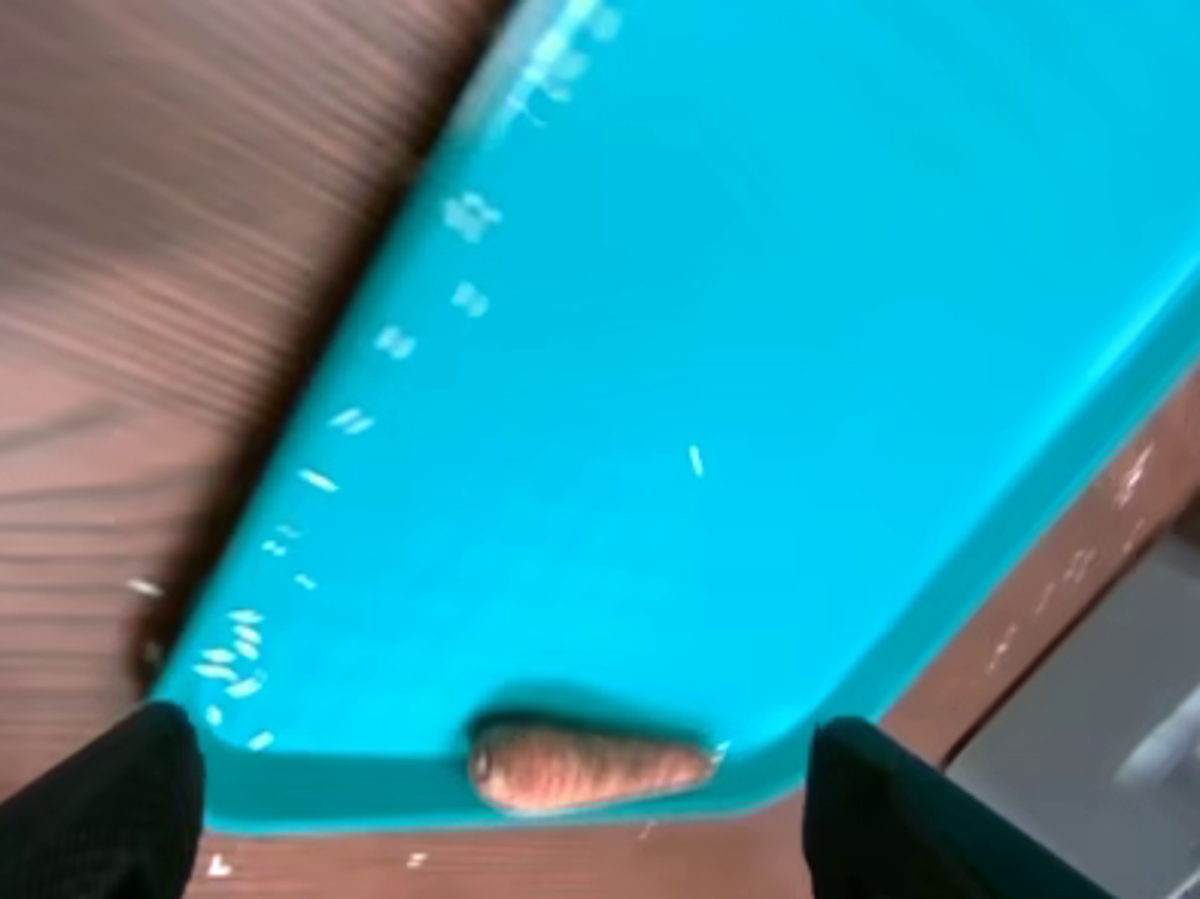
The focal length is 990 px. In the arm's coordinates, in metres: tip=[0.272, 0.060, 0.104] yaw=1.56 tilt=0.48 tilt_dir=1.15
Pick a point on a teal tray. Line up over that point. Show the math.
Teal tray: pixel (918, 123)
Spot straight below the gripper: (232, 250)
Offset right in the image ≈ 0.160 m
Offset up in the image ≈ 0.001 m
Image right, in the arm's axes = (cos(yaw), sin(yaw)) = (cos(1.56), sin(1.56)) = (0.011, 1.000)
Image up, in the arm's axes = (-sin(yaw), cos(yaw)) = (-1.000, 0.011)
Move = offset right × image right + offset up × image up = 0.160 × (0.011, 1.000) + 0.001 × (-1.000, 0.011) = (0.001, 0.160) m
Goal = tip + move = (0.272, 0.060) + (0.001, 0.160) = (0.273, 0.220) m
Distance to move = √(0.001² + 0.160²) = 0.160 m
Lined up to begin with (within 0.02 m)? 0.160 ≥ 0.02, so no
